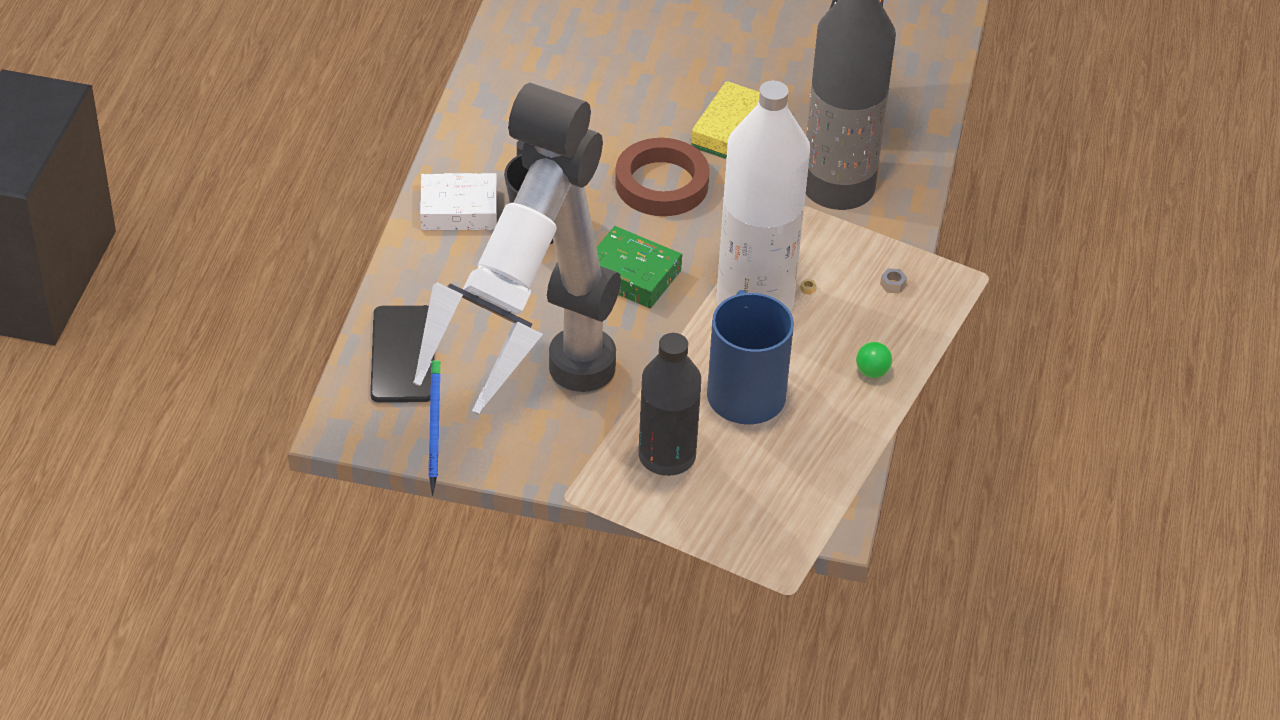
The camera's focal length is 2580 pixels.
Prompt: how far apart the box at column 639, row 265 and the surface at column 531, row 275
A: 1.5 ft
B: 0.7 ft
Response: A

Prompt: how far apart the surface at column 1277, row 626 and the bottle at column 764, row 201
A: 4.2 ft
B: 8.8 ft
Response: A

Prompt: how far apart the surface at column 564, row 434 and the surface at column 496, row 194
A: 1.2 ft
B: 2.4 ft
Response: A

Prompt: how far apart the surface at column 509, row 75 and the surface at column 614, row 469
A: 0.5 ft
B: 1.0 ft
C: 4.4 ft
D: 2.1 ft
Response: D

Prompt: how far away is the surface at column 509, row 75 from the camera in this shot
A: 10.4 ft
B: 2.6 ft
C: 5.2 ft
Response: A

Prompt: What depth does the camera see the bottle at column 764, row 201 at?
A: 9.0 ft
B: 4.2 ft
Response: A

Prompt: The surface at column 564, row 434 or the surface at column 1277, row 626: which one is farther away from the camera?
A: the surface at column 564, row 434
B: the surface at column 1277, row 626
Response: B

